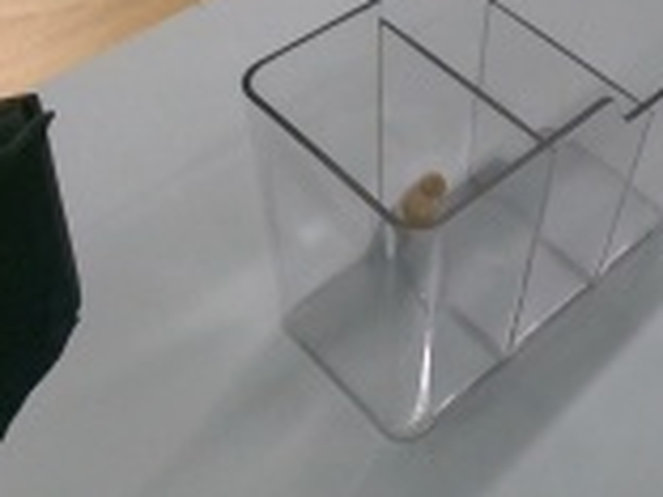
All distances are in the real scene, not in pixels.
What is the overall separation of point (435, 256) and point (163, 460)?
11.6cm

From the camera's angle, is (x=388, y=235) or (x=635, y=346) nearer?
(x=388, y=235)

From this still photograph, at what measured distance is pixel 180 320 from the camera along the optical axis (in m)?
0.293

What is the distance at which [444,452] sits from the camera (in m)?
0.261

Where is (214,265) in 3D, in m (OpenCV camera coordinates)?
(-0.036, 0.005, 0.305)

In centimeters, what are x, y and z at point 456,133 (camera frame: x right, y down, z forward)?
(3.4, -3.0, 24.3)

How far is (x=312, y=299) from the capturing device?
0.251 meters

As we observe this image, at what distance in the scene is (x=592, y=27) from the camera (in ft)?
0.919

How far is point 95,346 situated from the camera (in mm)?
289

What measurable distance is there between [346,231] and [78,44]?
238mm

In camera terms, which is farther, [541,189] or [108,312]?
[108,312]

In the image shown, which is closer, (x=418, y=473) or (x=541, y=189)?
(x=541, y=189)

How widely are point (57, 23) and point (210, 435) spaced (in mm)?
219

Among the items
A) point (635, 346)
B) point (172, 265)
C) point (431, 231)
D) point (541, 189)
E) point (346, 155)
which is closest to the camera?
point (431, 231)

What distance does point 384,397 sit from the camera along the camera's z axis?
0.251 m

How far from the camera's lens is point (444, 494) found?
25.4 centimetres

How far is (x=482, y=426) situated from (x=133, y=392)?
10.2 centimetres

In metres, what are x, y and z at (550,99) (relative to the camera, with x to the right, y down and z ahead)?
(0.062, -0.042, 0.255)

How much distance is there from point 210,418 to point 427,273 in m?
0.104

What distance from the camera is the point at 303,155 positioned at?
0.200m

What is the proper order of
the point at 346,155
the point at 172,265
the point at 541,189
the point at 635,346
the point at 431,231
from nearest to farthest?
1. the point at 431,231
2. the point at 541,189
3. the point at 346,155
4. the point at 635,346
5. the point at 172,265

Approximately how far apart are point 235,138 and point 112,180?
4.5cm

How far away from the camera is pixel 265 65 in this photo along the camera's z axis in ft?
0.693
